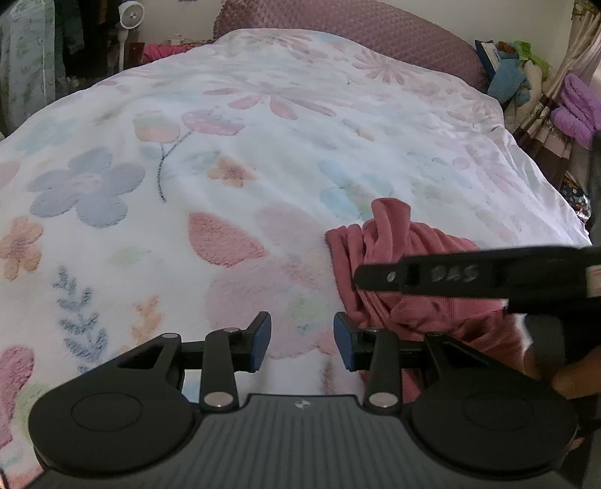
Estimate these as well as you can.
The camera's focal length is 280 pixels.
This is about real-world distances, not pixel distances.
distance from the spot at [444, 106] to the spot at [540, 233]?
925 mm.
how far away is the floral bedspread @ [233, 158] from the camera in this shot
370 mm.
How far is the spot at [302, 216] from me, looking through this camera?
308 mm.
